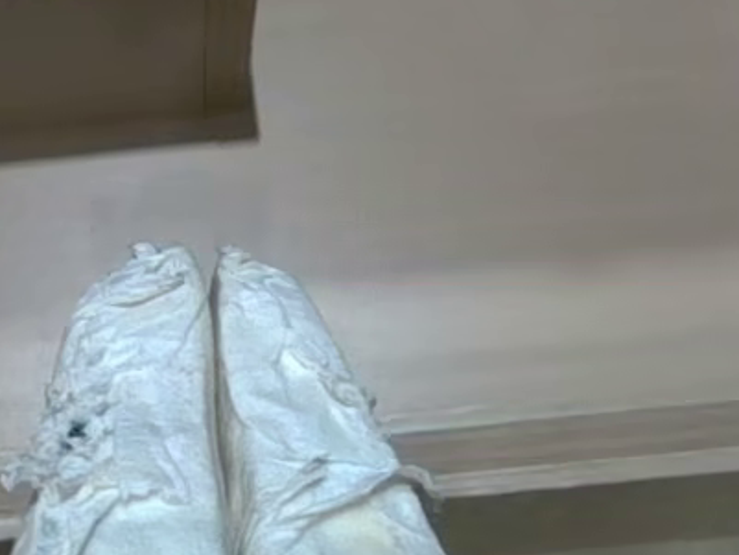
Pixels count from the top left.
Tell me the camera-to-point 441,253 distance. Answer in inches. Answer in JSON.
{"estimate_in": 19.3}
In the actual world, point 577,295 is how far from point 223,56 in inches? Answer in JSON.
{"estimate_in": 6.5}
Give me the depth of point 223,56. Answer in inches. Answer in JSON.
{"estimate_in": 18.1}
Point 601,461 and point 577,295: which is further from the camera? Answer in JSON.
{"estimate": "point 577,295"}
